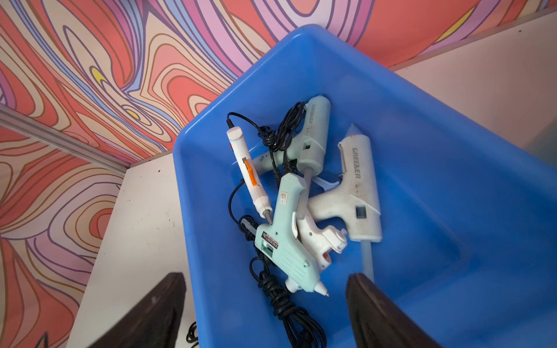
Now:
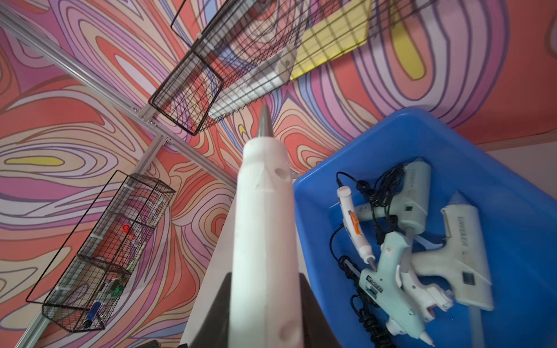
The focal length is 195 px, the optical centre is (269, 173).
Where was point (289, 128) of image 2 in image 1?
[169, 69]
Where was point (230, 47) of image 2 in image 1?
out of view
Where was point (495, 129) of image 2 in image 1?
[381, 54]
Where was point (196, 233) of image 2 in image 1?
[61, 243]
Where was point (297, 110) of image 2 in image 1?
[169, 35]
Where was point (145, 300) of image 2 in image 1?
out of view
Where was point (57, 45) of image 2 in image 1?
out of view
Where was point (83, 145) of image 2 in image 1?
out of view
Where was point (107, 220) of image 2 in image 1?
out of view
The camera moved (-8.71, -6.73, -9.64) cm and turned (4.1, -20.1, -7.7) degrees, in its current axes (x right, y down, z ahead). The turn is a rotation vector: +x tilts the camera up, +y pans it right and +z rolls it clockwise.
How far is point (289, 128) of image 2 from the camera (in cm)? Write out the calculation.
Same point in image 1: (169, 69)
Lens distortion: small, but non-square pixels can throw off triangulation
Depth ≈ 56.6 cm
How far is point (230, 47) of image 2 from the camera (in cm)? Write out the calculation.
Same point in image 1: out of view, so can't triangulate
Depth ≈ 42.1 cm
